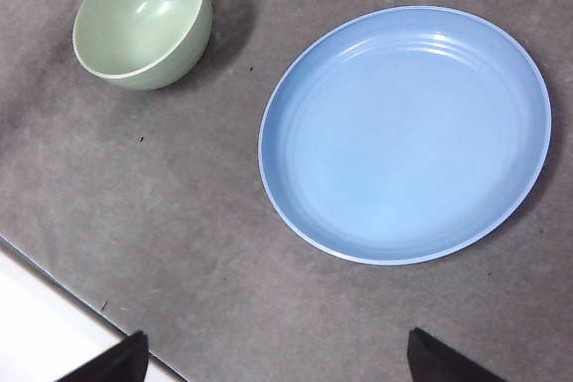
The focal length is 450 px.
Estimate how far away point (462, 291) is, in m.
0.298
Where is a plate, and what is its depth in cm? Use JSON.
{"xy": [404, 134], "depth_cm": 33.5}
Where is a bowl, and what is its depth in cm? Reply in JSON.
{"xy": [143, 41], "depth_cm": 45.7}
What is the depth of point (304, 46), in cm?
39.3
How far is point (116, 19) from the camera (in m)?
0.453
